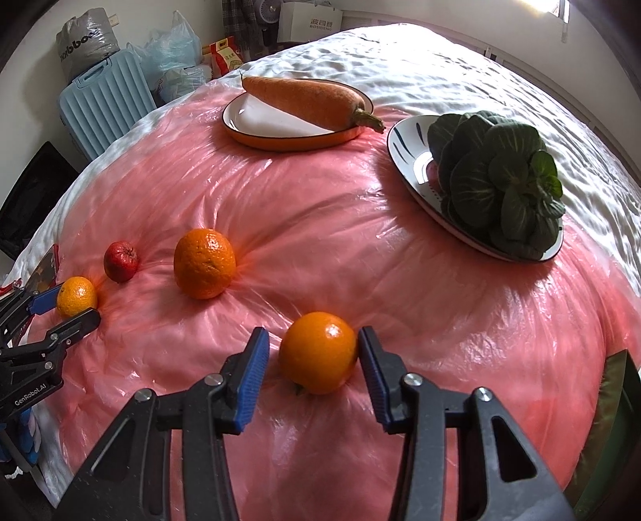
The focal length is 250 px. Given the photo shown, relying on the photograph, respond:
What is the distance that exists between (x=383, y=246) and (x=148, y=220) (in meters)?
0.190

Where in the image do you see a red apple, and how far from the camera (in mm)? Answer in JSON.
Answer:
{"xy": [120, 261], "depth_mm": 144}

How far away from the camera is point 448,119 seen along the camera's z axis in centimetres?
14.7

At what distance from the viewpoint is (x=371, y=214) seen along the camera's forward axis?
16.2 cm

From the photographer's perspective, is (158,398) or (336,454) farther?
(336,454)

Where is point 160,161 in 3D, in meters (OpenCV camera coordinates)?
(-0.158, -0.111, 0.202)

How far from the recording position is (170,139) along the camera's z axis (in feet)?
0.724

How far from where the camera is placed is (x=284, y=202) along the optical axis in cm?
17.1

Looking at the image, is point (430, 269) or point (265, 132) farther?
point (265, 132)

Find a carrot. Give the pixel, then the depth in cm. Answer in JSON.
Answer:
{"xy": [305, 100], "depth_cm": 20.3}

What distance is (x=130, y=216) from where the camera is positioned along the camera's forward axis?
0.575 feet

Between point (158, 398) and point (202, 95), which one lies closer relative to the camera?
point (158, 398)

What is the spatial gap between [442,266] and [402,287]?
3.3cm

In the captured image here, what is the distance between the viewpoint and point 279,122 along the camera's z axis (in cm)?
23.4

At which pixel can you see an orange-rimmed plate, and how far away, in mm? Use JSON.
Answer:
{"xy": [281, 140], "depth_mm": 198}

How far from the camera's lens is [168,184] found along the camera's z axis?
18.9 centimetres

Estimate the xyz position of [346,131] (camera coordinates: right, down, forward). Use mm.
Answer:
(31, -128, 203)

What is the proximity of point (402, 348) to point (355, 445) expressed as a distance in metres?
0.057

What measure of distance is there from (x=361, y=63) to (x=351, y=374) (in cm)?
46.9

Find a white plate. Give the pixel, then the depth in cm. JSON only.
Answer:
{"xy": [405, 159], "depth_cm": 18.6}

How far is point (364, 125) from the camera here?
20.0cm
